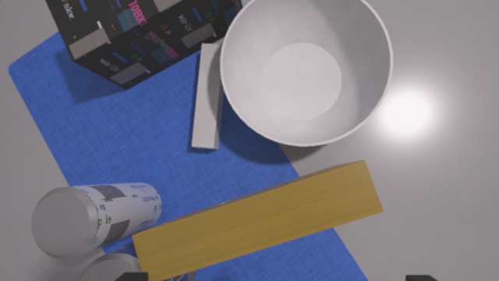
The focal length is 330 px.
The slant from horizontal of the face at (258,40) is 56 degrees.
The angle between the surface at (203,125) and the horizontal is 0 degrees.
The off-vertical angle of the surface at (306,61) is 90 degrees.
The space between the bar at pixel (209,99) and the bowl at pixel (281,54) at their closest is 20 mm.
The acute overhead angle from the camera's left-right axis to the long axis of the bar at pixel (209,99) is 85 degrees.
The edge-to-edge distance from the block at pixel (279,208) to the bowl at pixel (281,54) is 21 mm.
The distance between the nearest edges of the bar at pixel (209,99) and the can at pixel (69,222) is 65 mm.
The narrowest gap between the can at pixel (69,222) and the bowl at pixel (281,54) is 124 mm.
